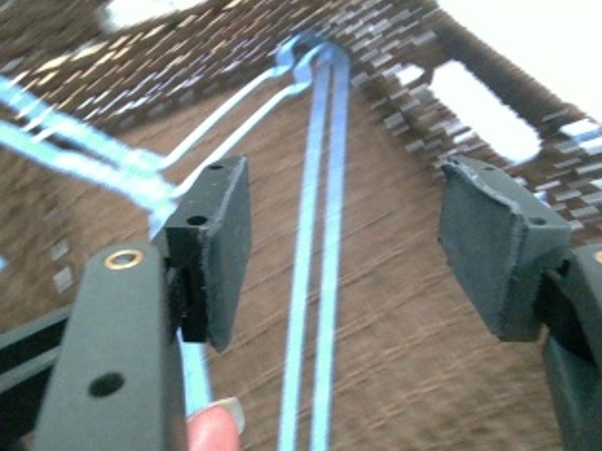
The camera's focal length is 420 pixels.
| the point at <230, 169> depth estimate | 10.6 cm |
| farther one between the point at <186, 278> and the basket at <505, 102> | the basket at <505, 102> |
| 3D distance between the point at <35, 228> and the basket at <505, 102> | 27.4 cm |
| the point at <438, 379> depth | 22.3 cm |
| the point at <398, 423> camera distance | 21.3 cm |
